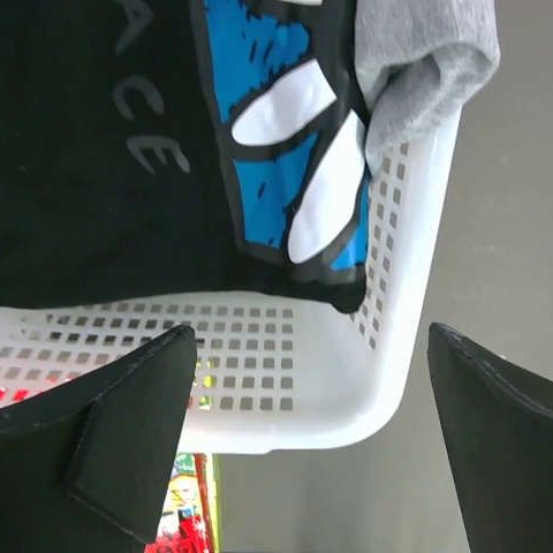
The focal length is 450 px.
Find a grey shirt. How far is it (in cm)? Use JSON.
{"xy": [427, 58], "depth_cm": 14.5}
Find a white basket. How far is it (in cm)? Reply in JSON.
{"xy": [416, 230], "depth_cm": 18.1}
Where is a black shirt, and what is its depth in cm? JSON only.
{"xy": [70, 196], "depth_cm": 23.2}
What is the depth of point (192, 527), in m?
0.334
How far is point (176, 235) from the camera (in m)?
0.243
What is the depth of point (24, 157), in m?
0.222
